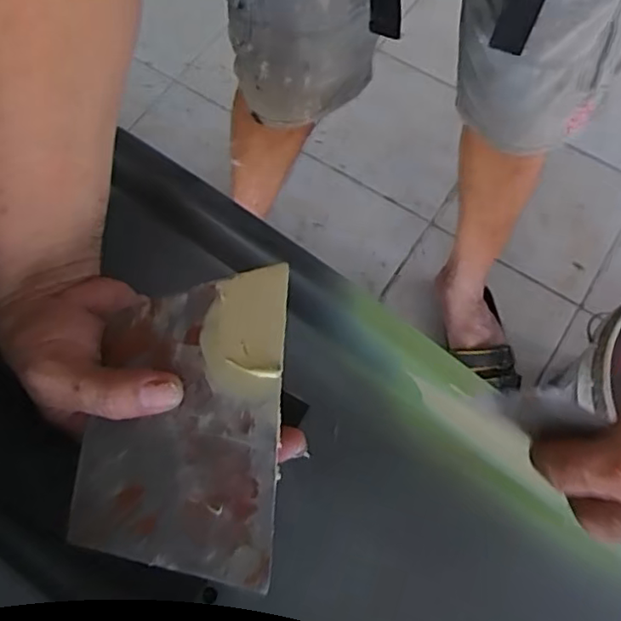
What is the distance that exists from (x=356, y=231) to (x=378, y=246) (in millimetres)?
52

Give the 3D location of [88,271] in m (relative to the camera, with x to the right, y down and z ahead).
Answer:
(-0.125, -0.022, 0.343)

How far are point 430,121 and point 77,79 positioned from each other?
0.95 meters

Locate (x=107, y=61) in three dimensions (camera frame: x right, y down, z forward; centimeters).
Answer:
(-10.2, -12.5, 30.4)

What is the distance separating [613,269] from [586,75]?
56.3 centimetres

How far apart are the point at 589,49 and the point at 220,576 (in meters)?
0.57

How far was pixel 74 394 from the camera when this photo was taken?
27.5cm

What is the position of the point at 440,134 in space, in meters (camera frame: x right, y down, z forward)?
(0.245, -0.332, 1.145)

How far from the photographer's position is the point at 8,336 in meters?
0.30

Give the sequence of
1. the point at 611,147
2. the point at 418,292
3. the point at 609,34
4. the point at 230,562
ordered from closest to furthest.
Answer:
the point at 230,562 → the point at 609,34 → the point at 418,292 → the point at 611,147

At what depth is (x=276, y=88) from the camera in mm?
667

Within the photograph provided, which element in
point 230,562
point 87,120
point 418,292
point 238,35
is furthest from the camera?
point 418,292

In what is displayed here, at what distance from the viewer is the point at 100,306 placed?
328mm

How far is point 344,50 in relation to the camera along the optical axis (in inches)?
24.94

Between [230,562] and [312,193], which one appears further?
[312,193]

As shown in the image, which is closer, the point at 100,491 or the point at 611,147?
the point at 100,491

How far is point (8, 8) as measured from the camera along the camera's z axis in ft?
0.88

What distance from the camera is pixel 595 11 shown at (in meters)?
0.53

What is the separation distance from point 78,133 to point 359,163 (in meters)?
0.89

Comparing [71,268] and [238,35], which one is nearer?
[71,268]

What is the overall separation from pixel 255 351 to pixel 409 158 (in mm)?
941

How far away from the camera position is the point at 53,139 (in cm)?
30.0

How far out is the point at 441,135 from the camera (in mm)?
1144
